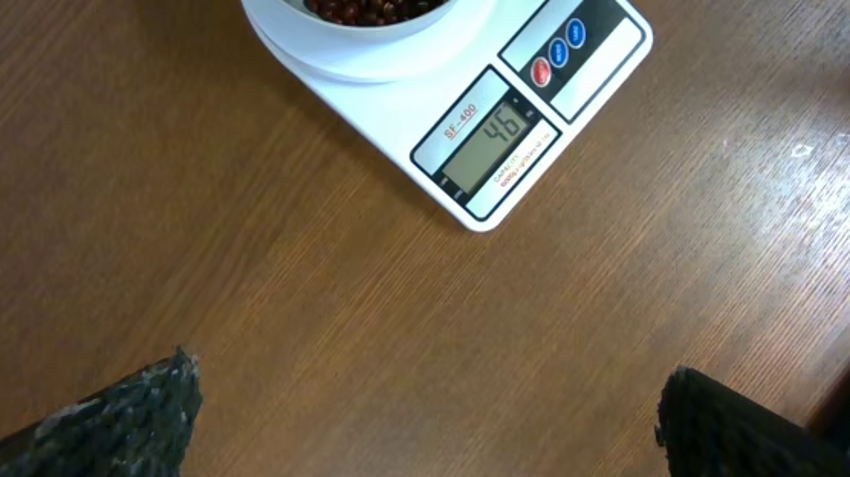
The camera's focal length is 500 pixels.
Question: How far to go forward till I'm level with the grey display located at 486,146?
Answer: 191 mm

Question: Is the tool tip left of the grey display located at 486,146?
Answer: yep

